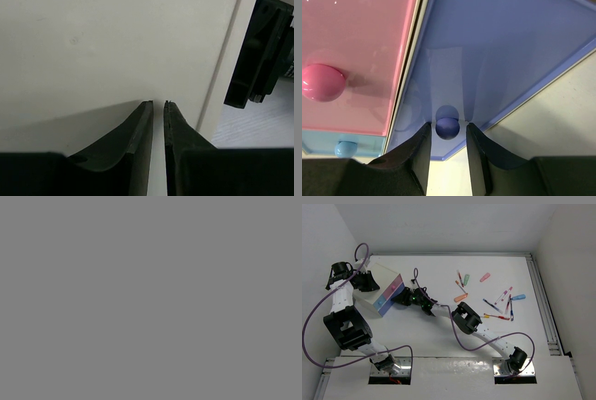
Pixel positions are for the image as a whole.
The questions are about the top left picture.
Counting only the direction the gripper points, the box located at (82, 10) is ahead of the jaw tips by 3 cm.
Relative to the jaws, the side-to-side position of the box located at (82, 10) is 4 cm left.
